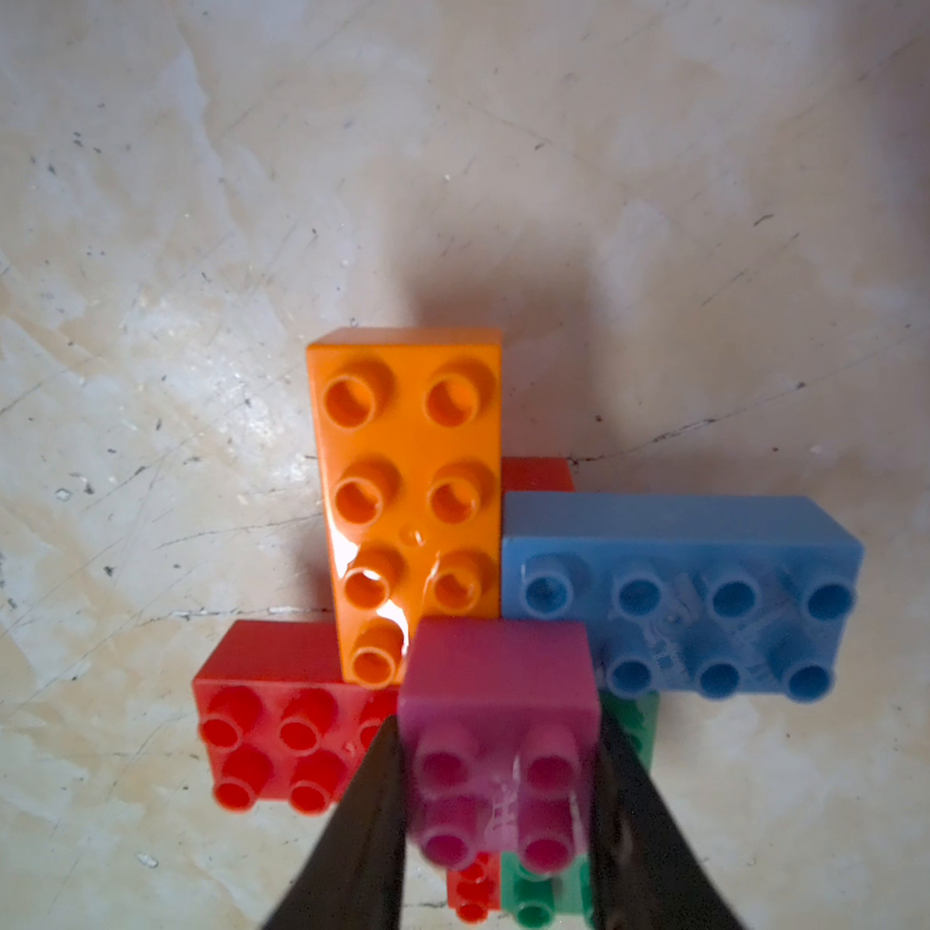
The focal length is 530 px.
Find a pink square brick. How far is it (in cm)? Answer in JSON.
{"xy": [498, 704], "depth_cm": 7.7}
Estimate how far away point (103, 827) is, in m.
0.178
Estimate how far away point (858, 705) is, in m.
0.147
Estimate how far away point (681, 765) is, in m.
0.157
